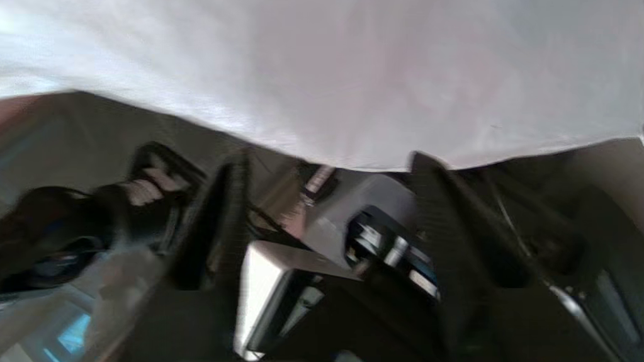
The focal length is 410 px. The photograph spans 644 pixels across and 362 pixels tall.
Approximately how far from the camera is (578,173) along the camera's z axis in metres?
0.575

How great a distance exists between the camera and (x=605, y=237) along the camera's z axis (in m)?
0.507

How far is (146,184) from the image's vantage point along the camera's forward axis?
18.01 inches

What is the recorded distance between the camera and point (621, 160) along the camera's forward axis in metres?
0.541

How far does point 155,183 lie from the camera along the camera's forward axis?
0.462 meters

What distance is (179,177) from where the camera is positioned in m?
0.479

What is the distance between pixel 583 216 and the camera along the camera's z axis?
20.31 inches

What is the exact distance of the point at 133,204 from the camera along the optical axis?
0.434 m
